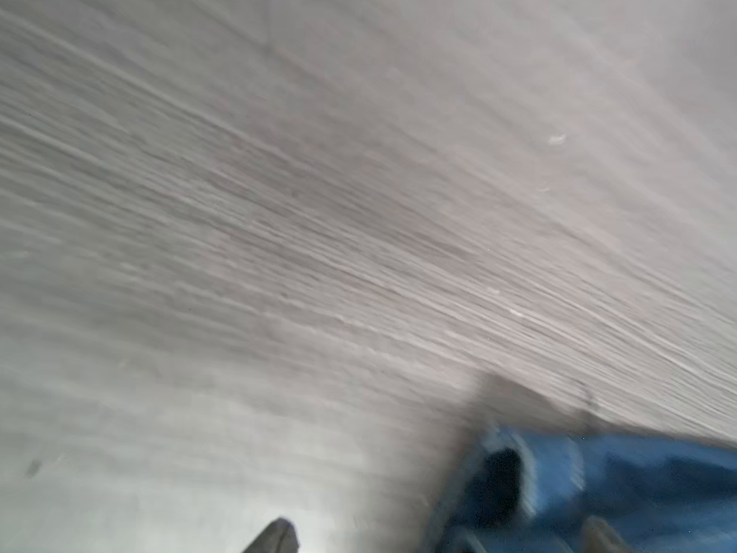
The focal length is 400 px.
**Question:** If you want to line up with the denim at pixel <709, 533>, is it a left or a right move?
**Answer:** Right!

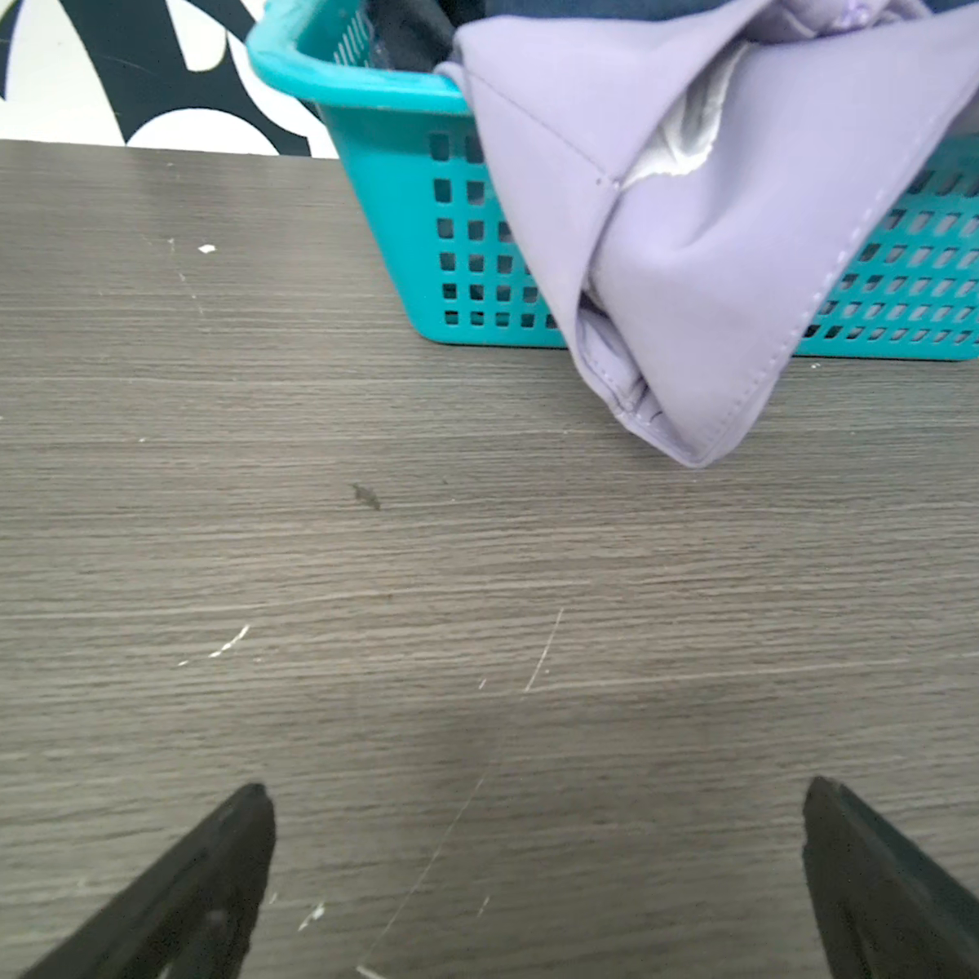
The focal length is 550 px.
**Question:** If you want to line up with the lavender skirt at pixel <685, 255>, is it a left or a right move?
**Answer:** Right!

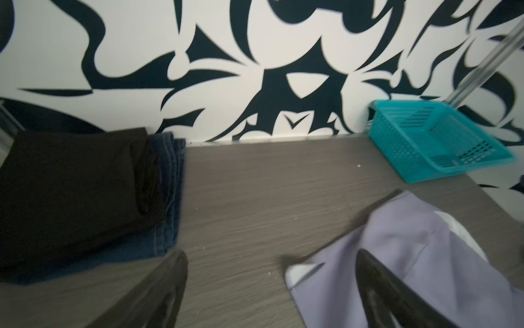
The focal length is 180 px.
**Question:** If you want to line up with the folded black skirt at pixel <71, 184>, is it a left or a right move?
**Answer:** Left!

